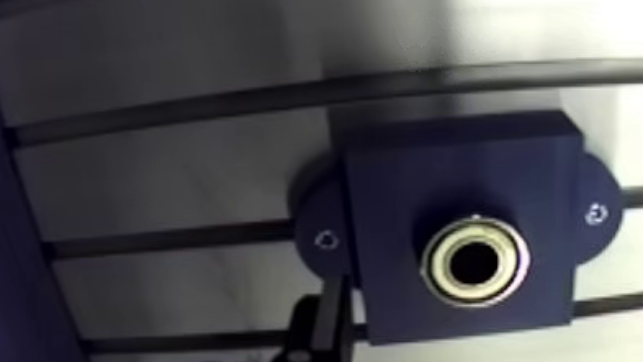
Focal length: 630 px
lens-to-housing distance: 19.3 centimeters
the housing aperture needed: 7.7 centimeters
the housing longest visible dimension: 11.8 centimeters
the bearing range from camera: 19.5 centimeters
